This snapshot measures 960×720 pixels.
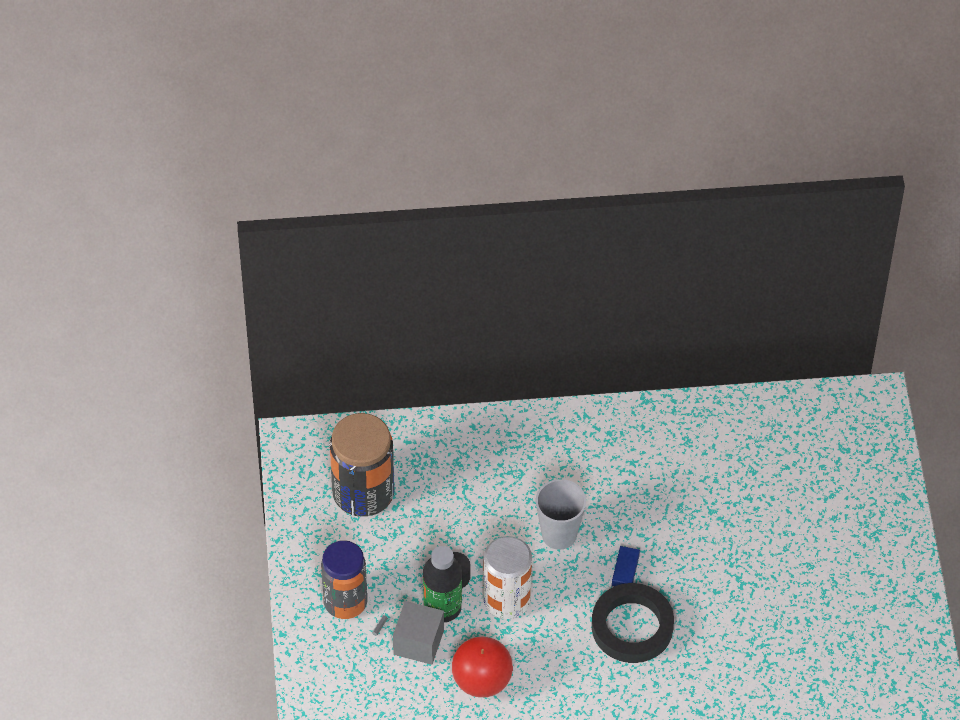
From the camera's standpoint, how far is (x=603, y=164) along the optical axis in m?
5.97

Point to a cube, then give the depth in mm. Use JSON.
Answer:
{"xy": [418, 632], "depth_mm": 4682}

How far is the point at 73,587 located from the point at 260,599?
0.30 m

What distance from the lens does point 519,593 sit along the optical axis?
4703 millimetres

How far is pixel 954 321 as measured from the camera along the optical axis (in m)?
5.79

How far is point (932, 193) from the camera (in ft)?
19.50

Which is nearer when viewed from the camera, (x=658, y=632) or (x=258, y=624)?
(x=658, y=632)

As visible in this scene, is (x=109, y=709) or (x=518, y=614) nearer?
(x=518, y=614)

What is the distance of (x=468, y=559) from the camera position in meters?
4.78

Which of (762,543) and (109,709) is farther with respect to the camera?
(109,709)

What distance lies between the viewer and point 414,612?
4699 mm

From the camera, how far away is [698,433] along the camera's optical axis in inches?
194.11

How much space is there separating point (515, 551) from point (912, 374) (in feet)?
4.18

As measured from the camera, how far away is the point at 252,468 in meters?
5.62

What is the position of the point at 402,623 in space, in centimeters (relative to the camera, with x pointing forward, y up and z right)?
(468.9, -36.1, -10.6)

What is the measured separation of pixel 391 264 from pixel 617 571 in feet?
1.89

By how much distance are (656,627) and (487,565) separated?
0.871ft

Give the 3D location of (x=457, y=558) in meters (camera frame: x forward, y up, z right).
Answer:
(4.776, -0.277, -0.031)

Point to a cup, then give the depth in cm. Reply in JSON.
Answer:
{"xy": [560, 512], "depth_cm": 483.0}
